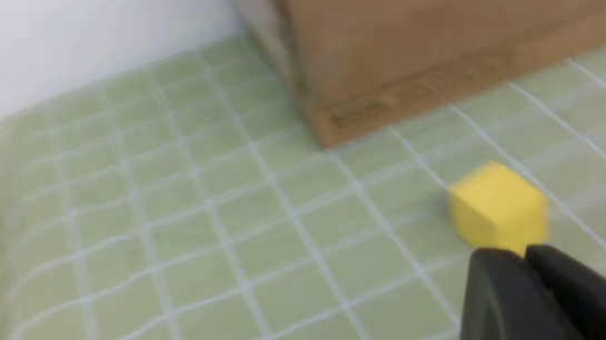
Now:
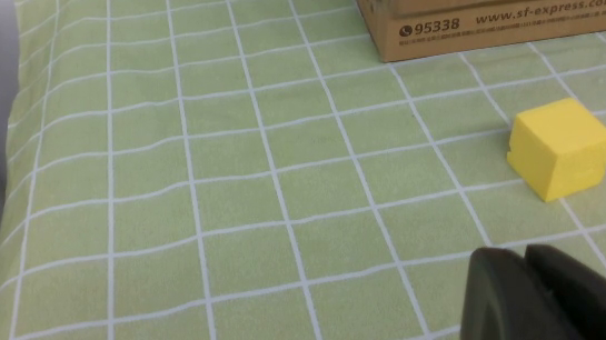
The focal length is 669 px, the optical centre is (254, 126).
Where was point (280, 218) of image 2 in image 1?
[260, 334]
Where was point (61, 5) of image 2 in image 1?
[11, 150]
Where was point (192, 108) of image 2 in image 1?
[157, 235]
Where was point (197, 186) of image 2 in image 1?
[176, 316]
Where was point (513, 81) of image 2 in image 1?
[444, 146]
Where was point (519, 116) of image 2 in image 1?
[456, 191]
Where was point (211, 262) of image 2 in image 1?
out of view
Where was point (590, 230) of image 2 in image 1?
hidden
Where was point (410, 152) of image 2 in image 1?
[366, 238]
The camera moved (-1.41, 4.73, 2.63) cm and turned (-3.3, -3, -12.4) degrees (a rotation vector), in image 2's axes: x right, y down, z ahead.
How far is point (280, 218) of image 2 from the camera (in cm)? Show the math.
Same point in image 1: (260, 334)
Lens distortion: small
Without the rotation = (260, 334) rotated by (3.3, 3, 12.4) degrees = (254, 293)
Disparity in y = 293 - 218 = 75 px
Pixels from centre = 293 - 126 = 167 px
Depth = (focal length · move down - pixels from centre · move ahead) / disparity = (669 · 4.73 - 167 · 2.63) / 75 = (3164.37 - 439.21) / 75 = 2725.16 / 75 = 36.3 cm
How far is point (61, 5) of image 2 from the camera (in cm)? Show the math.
Same point in image 1: (11, 150)
Lens distortion: small
Without the rotation = (11, 150) rotated by (3.3, 3, 12.4) degrees = (54, 63)
Disparity in y = 63 - 5 = 58 px
Pixels from centre = 63 - 126 = -63 px
Depth = (focal length · move down - pixels from centre · move ahead) / disparity = (669 · 4.73 - (-63) · 2.63) / 58 = (3164.37 - (-165.69)) / 58 = 3330.06 / 58 = 57.4 cm
